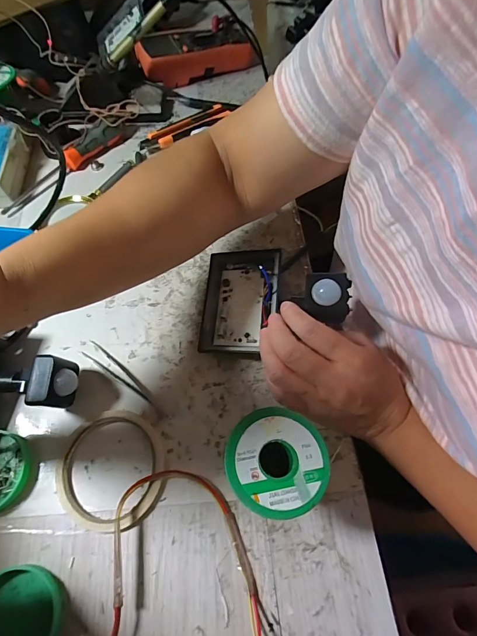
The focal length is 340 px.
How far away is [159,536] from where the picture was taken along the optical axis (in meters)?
0.27

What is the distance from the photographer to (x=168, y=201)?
248 mm

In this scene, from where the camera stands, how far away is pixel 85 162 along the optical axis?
458 mm

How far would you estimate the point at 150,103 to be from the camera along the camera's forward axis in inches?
19.28

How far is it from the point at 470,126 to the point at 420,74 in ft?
0.13

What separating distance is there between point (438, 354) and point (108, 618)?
0.30 m

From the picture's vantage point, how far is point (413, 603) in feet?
1.59

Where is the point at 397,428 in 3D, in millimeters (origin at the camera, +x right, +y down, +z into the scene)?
(127, 89, 284)

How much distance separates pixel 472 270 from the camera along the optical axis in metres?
0.21

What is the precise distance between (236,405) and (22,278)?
0.672 ft

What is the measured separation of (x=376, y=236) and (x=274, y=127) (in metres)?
0.11

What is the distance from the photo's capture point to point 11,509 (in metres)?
0.27

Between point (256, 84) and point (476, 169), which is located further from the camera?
point (256, 84)

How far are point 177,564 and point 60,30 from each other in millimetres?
730

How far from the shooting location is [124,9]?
1.784ft

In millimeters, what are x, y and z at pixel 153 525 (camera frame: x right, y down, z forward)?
(-69, 167, 269)

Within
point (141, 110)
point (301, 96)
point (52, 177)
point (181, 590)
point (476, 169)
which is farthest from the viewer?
point (141, 110)

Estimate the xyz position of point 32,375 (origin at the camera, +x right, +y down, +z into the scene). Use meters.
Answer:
(-0.173, 0.048, 0.272)

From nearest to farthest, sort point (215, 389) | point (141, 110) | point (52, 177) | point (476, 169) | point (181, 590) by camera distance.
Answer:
1. point (476, 169)
2. point (181, 590)
3. point (215, 389)
4. point (52, 177)
5. point (141, 110)

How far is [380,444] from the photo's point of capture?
0.968 feet

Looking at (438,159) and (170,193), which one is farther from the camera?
(170,193)

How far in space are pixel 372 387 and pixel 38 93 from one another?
623mm
